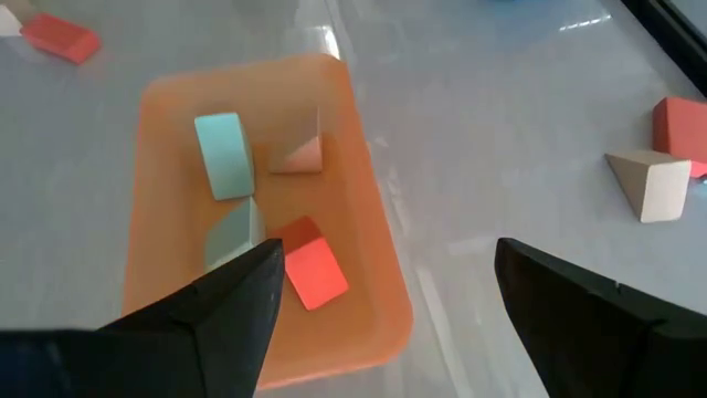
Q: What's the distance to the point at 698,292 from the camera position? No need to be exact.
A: About 9 in
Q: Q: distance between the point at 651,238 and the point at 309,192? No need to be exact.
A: About 9 in
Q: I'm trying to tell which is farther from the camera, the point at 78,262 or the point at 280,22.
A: The point at 280,22
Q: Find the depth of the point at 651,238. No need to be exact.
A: About 10 in
